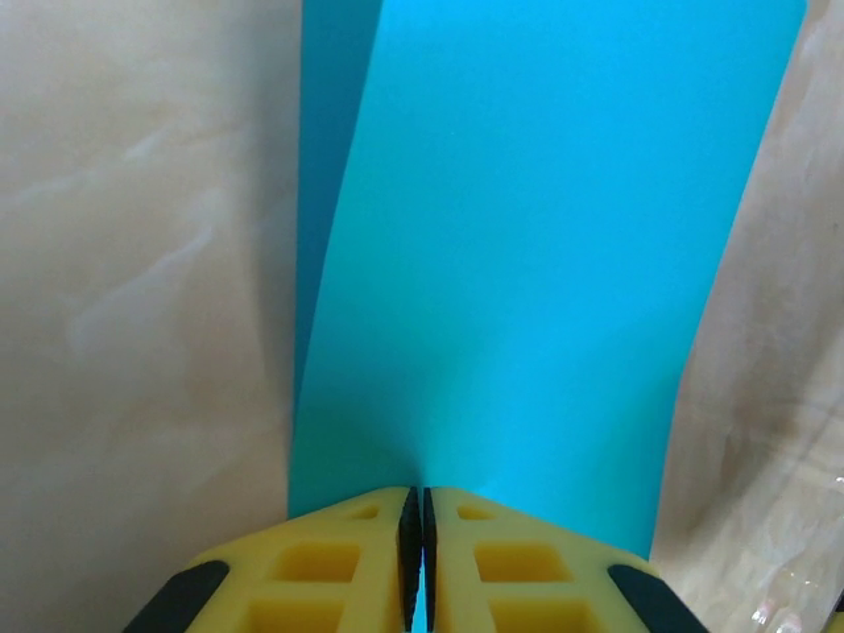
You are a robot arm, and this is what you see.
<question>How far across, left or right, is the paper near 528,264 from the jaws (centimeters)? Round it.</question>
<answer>Right: 2 cm</answer>
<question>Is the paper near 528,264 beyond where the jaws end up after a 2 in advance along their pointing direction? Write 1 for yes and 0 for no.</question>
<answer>0</answer>
